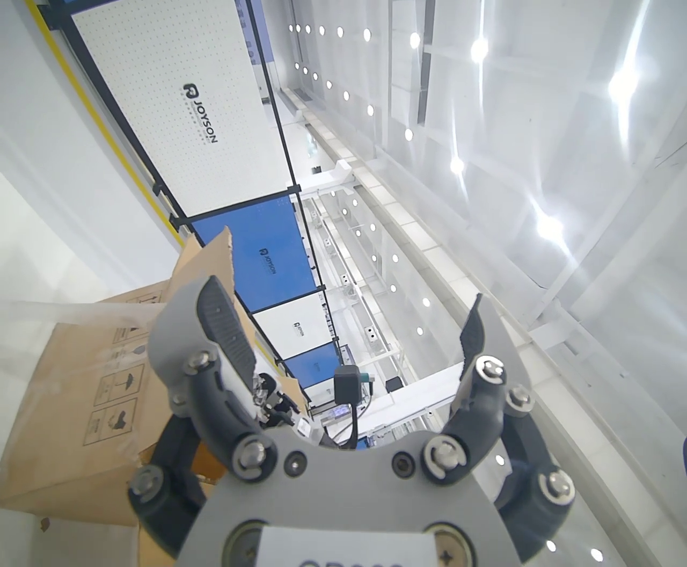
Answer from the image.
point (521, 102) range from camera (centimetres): 361.1
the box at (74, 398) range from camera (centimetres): 24.4
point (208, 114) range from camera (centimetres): 187.0
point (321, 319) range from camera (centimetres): 419.5
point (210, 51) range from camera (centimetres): 162.4
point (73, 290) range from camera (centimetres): 36.8
